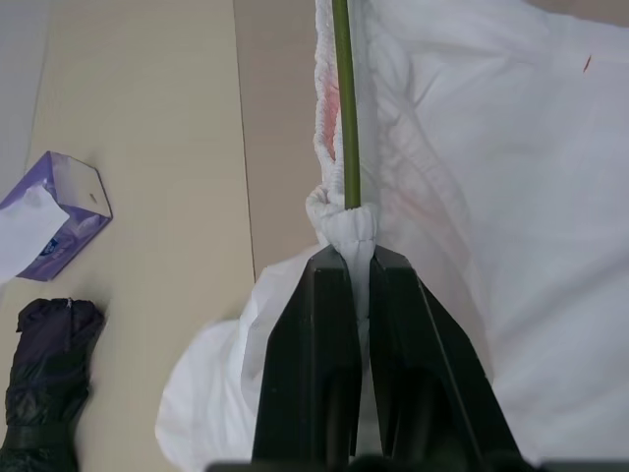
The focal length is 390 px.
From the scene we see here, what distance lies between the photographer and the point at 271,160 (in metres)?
0.344

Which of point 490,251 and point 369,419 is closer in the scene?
point 369,419

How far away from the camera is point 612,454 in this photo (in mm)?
182

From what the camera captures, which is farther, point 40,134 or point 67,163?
point 40,134

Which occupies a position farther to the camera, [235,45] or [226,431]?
[235,45]

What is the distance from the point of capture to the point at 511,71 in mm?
254

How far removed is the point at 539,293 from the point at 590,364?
0.138 feet

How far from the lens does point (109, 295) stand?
39.7 centimetres

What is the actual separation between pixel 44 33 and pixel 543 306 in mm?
826

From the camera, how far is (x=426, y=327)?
6.5cm

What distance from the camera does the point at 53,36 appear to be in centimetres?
64.0

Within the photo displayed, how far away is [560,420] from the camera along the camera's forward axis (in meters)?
0.191

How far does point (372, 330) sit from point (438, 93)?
0.233 m

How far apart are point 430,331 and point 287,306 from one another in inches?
1.03

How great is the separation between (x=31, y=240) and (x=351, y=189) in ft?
1.405

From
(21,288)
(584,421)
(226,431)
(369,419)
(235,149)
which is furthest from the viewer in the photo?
(21,288)

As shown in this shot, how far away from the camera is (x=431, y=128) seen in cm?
25.9

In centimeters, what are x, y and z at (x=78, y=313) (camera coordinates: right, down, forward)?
(-22.4, 7.2, 36.4)

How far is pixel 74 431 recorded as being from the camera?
1.191 ft

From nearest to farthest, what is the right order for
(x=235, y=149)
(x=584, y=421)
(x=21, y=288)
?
(x=584, y=421)
(x=235, y=149)
(x=21, y=288)

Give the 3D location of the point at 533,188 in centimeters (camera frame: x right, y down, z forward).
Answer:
(13.3, -3.0, 23.1)

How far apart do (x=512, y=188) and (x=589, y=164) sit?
0.043m

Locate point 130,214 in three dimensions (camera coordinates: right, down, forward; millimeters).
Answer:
(-198, -25, 418)
